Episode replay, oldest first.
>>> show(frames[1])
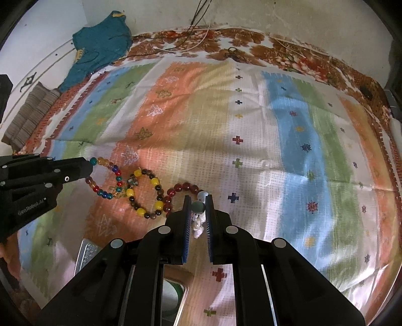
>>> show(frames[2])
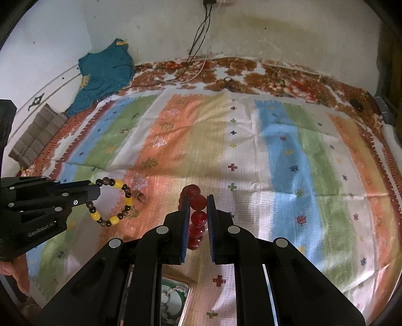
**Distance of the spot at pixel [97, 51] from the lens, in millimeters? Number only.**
733

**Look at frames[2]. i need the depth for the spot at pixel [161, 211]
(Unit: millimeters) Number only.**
275

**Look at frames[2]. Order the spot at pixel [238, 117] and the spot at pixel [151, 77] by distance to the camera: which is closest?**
spot at pixel [238, 117]

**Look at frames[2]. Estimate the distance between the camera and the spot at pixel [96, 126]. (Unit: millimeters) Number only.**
484

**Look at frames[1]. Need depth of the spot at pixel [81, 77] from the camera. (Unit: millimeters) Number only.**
502

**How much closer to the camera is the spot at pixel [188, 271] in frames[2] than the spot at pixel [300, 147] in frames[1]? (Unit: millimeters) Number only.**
54

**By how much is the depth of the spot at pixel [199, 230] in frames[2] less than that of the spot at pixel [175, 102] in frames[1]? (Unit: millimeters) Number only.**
225

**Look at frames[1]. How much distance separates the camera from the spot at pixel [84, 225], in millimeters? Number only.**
197

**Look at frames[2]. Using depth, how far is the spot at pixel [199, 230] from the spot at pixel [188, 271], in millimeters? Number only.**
145

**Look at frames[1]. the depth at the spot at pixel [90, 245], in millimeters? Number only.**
143

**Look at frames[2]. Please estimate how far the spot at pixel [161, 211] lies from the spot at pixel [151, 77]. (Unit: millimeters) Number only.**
724

